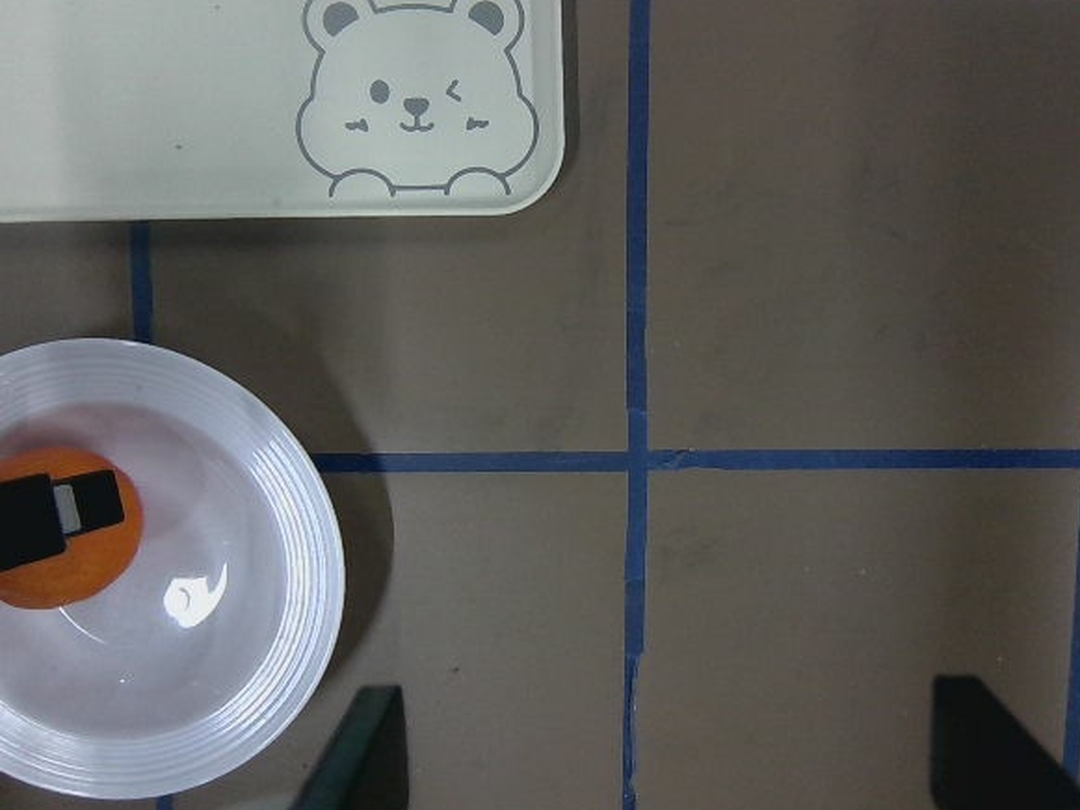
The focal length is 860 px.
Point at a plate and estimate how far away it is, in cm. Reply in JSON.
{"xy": [145, 686], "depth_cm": 43.0}
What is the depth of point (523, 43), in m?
0.416
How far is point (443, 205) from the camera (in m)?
0.422
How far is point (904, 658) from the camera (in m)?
0.455
